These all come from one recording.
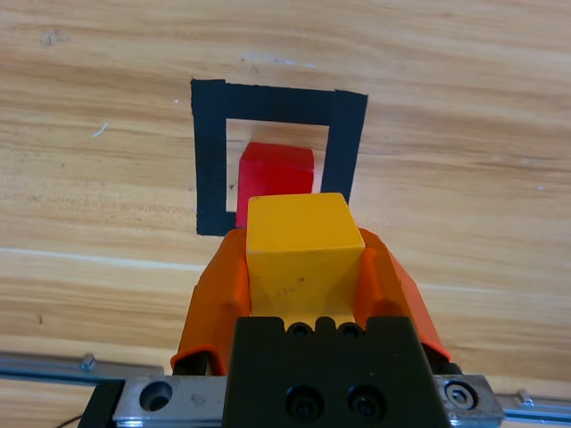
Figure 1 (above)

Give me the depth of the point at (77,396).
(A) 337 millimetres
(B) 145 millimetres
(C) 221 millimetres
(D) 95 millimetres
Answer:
(A)
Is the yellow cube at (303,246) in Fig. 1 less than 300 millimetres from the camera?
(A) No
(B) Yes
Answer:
(B)
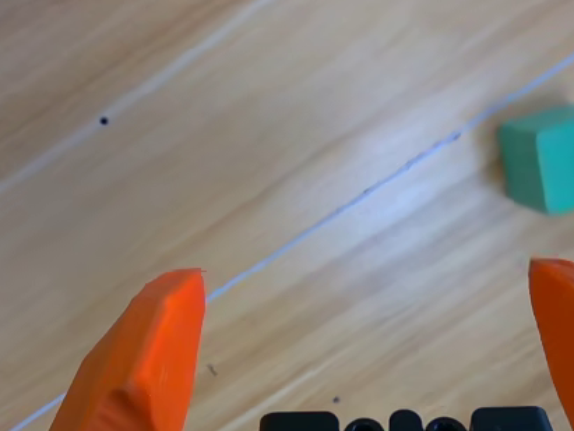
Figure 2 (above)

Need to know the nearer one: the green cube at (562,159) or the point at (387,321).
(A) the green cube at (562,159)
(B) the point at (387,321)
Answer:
(A)
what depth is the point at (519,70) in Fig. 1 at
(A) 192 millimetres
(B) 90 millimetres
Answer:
(A)
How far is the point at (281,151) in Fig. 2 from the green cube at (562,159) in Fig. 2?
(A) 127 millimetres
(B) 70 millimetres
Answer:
(A)
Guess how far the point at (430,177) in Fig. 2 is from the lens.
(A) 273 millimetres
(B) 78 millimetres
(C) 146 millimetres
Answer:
(A)
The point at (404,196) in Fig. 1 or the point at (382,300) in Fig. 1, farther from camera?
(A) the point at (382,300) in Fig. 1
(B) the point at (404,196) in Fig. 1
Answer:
(B)
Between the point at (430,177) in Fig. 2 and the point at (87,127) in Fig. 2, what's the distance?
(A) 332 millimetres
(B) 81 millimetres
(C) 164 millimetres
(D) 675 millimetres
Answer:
(C)
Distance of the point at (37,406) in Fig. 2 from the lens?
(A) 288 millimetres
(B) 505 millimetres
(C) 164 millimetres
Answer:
(A)
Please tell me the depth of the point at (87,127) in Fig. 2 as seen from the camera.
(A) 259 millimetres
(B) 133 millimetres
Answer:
(A)
